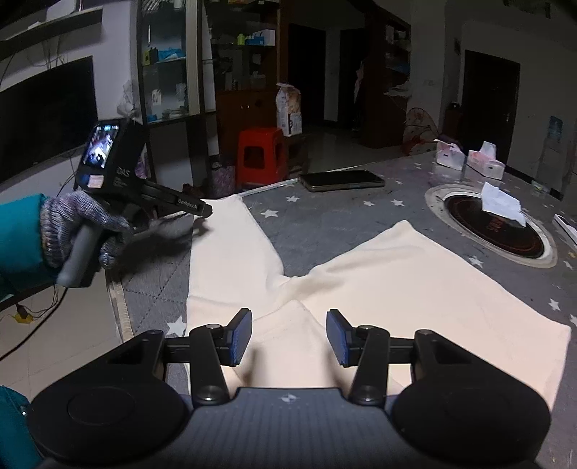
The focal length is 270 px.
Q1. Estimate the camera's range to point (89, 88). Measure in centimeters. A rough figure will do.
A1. 114

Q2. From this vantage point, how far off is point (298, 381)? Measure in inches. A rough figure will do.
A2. 7

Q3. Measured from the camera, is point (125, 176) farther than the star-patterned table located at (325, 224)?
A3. no

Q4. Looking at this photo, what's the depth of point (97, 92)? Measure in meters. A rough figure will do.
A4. 1.20

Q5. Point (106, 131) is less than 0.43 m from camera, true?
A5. yes

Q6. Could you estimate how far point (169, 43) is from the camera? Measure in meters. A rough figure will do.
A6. 1.17

